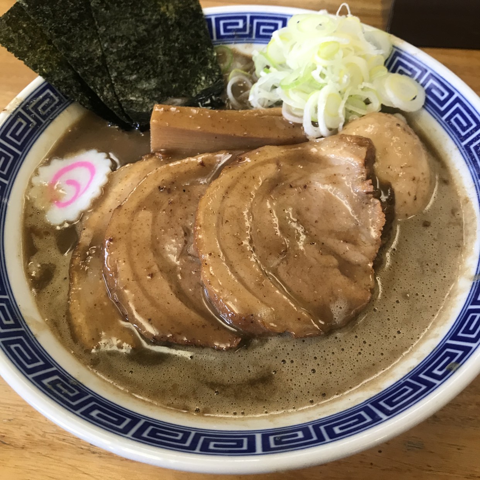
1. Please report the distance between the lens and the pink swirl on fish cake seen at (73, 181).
25.7cm.
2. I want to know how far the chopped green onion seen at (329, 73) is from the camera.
24.6cm.
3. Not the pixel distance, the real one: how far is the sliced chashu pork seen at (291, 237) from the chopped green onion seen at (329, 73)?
7.3cm.
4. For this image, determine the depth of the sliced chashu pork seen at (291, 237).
22.1cm.
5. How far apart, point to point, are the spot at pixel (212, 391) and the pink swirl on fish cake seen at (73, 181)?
10.9cm.
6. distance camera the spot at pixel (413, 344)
21.7cm.
